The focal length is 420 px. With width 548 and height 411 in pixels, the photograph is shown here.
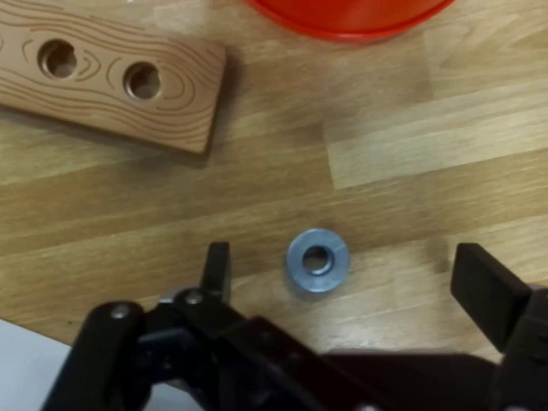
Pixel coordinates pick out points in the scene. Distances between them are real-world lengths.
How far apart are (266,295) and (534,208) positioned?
0.111m

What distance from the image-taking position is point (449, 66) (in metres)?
0.161

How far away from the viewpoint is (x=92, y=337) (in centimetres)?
9.7

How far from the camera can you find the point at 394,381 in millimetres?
87

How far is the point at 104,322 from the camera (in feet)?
0.335

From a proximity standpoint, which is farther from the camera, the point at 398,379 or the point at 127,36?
the point at 127,36

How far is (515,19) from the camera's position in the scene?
161mm

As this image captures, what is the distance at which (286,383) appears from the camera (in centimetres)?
7.8

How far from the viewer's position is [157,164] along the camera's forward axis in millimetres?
156

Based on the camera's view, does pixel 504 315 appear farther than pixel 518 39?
No

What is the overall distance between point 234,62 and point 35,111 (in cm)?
7.2

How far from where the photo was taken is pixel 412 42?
6.27 inches

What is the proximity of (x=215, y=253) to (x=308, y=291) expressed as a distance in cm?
4.3

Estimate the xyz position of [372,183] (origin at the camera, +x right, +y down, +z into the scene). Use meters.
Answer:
(0.038, -0.008, 0.162)

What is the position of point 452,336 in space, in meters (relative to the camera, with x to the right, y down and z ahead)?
(0.072, 0.053, 0.170)

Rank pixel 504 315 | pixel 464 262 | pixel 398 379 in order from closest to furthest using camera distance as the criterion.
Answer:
1. pixel 398 379
2. pixel 504 315
3. pixel 464 262

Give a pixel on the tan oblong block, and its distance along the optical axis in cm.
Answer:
[65, 94], 14.3 cm

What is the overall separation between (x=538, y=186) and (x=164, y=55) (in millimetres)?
151
